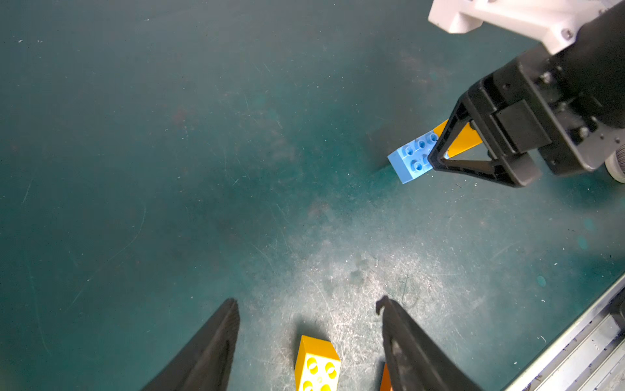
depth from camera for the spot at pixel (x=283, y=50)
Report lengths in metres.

Somewhere near 0.286 m.

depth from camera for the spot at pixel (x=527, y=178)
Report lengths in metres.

Somewhere near 0.127 m.

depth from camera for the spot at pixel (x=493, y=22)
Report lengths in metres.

Somewhere near 0.127 m.

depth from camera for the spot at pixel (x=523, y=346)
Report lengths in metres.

Somewhere near 0.248 m.

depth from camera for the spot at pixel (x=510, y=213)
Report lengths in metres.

Somewhere near 0.281 m.

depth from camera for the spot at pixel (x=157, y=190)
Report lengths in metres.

Somewhere near 0.230 m.

